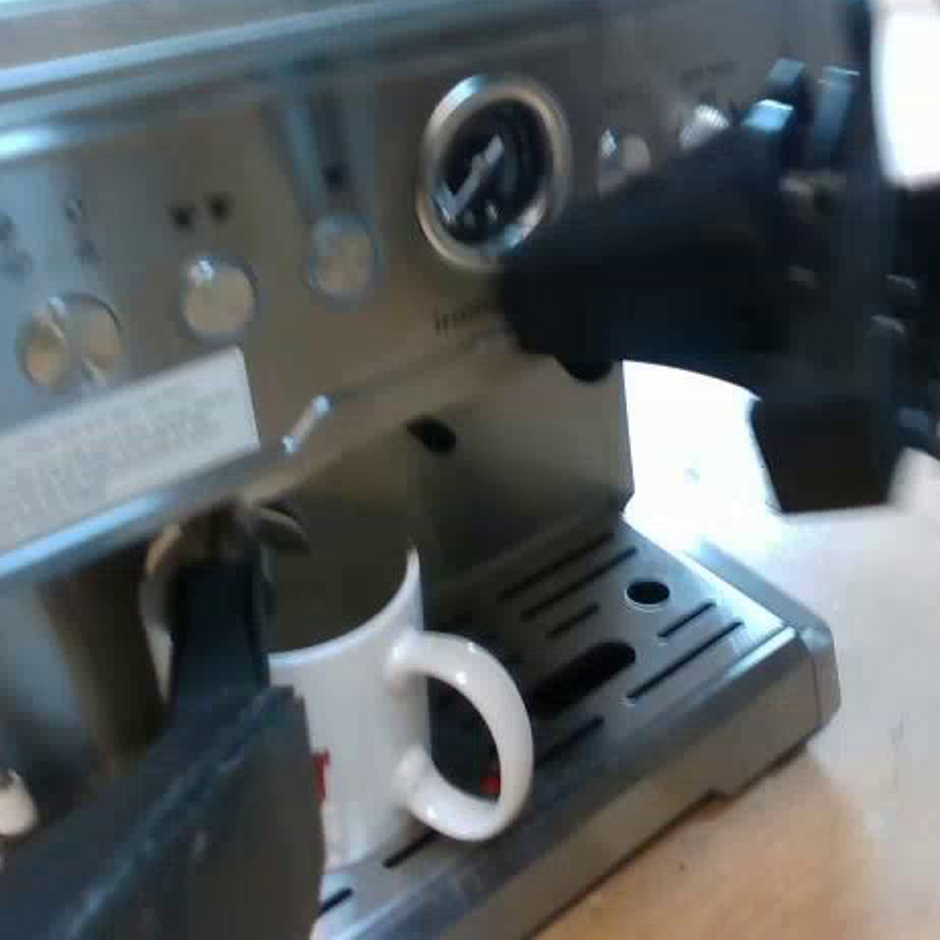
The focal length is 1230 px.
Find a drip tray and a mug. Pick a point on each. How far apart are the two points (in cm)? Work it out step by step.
Drip tray: at (668, 686), depth ≈ 47.2 cm
Mug: at (353, 650), depth ≈ 35.2 cm
Offset in the image plane ≈ 9.6 cm
Depth offset = 47.2 − 35.2 = 12.0 cm
Straight-line distance = √(offset in the image plane² + depth offset²) = √(9.6² + 12.0²) = 15.4 cm
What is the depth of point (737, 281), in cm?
22.1
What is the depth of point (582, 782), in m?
0.434
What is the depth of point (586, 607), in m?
0.506
